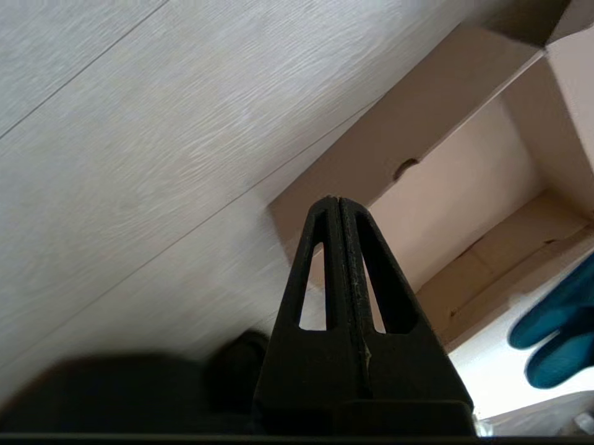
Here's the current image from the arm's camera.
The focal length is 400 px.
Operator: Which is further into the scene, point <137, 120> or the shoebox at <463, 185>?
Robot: The shoebox at <463, 185>.
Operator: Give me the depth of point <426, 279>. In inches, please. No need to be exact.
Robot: 26 in.
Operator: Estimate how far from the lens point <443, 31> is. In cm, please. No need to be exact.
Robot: 43 cm.
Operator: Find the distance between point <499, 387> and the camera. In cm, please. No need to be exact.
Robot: 98 cm.
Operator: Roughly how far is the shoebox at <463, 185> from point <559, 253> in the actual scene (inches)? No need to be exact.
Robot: 6 in.
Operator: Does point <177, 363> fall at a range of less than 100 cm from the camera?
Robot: Yes.
